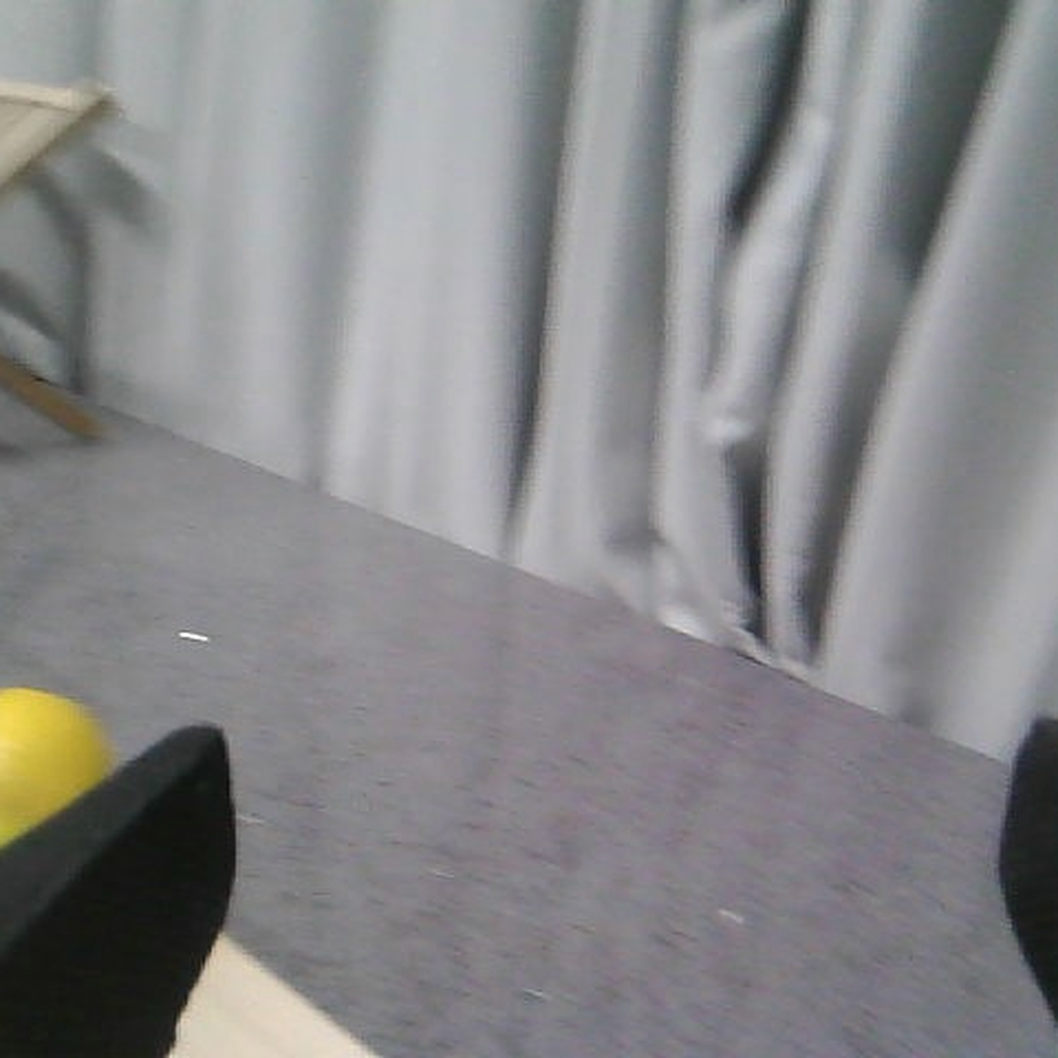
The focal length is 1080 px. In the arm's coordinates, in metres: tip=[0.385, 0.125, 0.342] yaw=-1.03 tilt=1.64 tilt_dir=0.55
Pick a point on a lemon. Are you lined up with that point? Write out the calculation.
Lemon: at (9, 750)
Where the gripper would land if lowered vertically: below the image
Error right in the image ≈ -0.188 m
Error up in the image ≈ 0.207 m
Image right, in the arm's axes = (cos(yaw), sin(yaw)) = (cos(-1.03), sin(-1.03)) = (0.515, -0.857)
Image up, in the arm's axes = (-sin(yaw), cos(yaw)) = (0.857, 0.515)
Move = error right · image right + error up · image up = -0.188 · (0.515, -0.857) + 0.207 · (0.857, 0.515) = (0.081, 0.268) m
New position = tip + move = (0.385, 0.125) + (0.081, 0.268) = (0.466, 0.393) m
Length of the move = √(0.081² + 0.268²) = 0.280 m
Lined up (within 0.02 m)? 0.280 ≥ 0.02, so no
